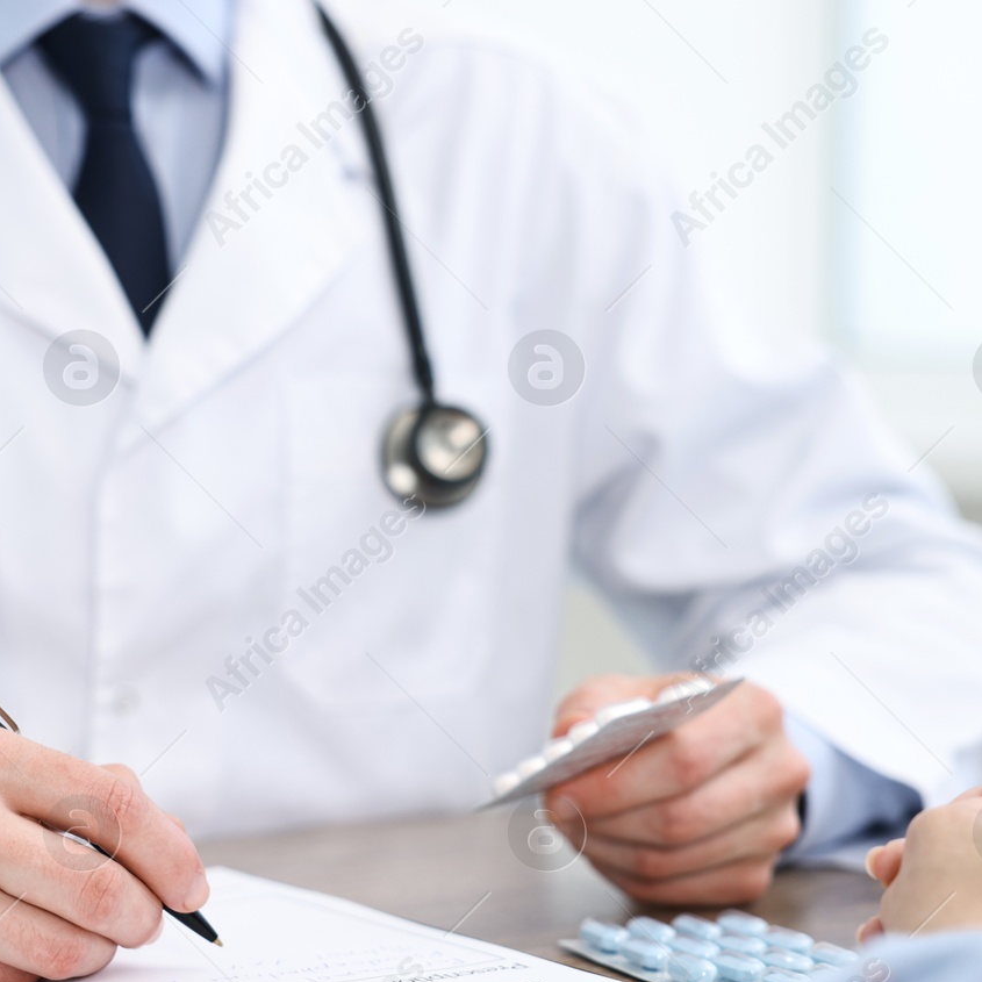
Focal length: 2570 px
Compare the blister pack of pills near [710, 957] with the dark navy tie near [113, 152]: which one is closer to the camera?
The blister pack of pills sits closer.
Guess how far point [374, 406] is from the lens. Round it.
It's roughly 1.18 metres from the lens.
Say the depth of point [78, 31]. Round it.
Somewhere near 1.15 metres.
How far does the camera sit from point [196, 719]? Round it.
Somewhere near 1.13 metres.
